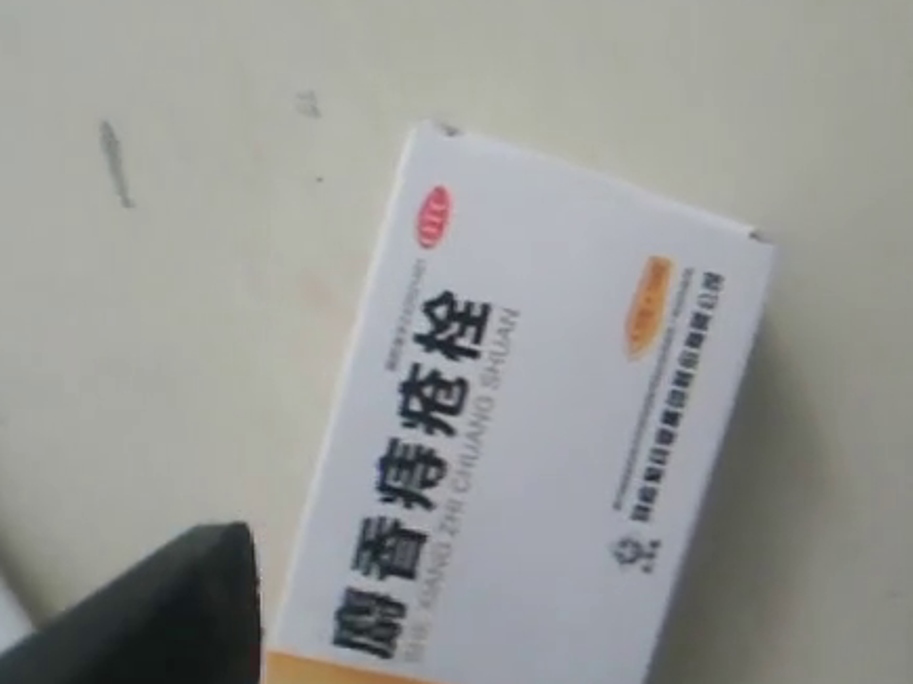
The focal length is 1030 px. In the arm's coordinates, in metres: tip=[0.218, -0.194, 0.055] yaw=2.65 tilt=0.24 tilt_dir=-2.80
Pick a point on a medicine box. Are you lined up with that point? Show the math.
Medicine box: pixel (529, 544)
Going straight down, the gripper lands at: (567, 494)
Error right in the image ~ -0.006 m
Error up in the image ~ -0.008 m
Image right, in the arm's axes = (cos(yaw), sin(yaw)) = (cos(2.65), sin(2.65)) = (-0.882, 0.472)
Image up, in the arm's axes = (-sin(yaw), cos(yaw)) = (-0.472, -0.882)
Move = error right * image right + error up * image up = -0.006 * (-0.882, 0.472) + (-0.008) * (-0.472, -0.882) = (0.009, 0.004) m
Target = tip + move = (0.218, -0.194) + (0.009, 0.004) = (0.227, -0.190) m
Length of the move = sqrt(0.009**2 + 0.004**2) = 0.010 m
Lined up (within 0.02 m)? 0.010 < 0.02, so yes
